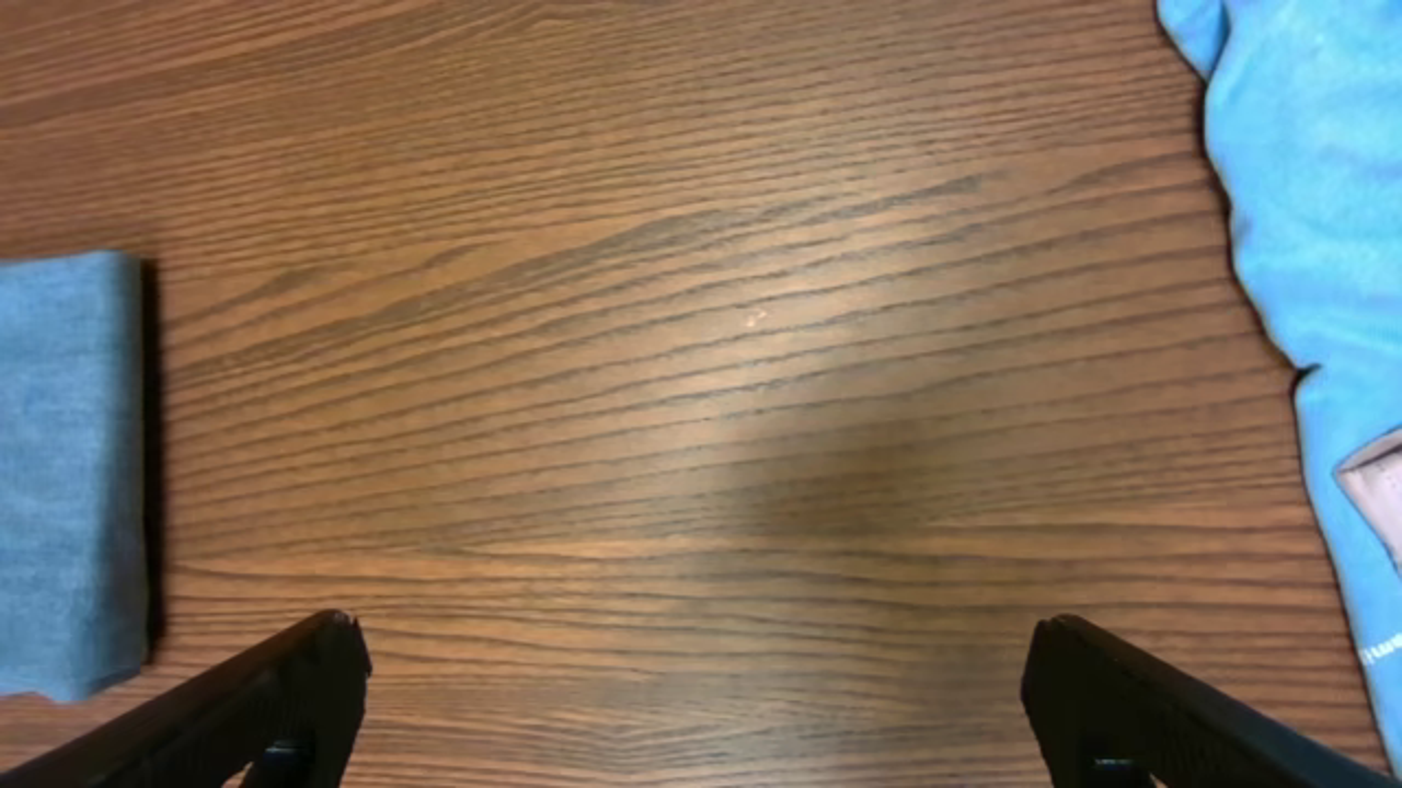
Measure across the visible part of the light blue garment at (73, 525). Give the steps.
Real size ≈ 17.7 cm
Endpoints: (73, 257), (73, 699)
Size in the image = 699 − 257 = 442 px
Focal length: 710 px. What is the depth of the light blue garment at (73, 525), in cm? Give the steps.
Depth = focal length × real size ÷ size in the image = 710 × 17.7 ÷ 442 = 28.4 cm
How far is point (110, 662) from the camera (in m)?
0.287
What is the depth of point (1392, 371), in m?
0.215
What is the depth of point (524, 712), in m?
0.282
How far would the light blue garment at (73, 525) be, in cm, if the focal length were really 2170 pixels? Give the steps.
Depth = focal length × real size ÷ size in the image = 2170 × 17.7 ÷ 442 = 86.9 cm
